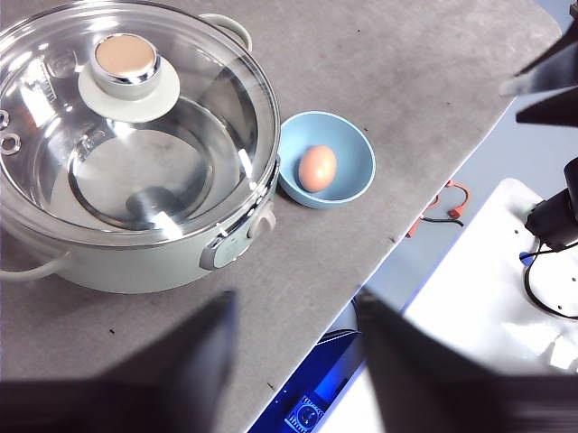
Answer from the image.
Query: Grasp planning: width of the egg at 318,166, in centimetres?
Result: 4.4 cm
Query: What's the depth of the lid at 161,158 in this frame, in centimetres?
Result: 43.0 cm
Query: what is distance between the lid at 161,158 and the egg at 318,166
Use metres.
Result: 0.171 m
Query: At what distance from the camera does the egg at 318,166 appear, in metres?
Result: 0.468 m
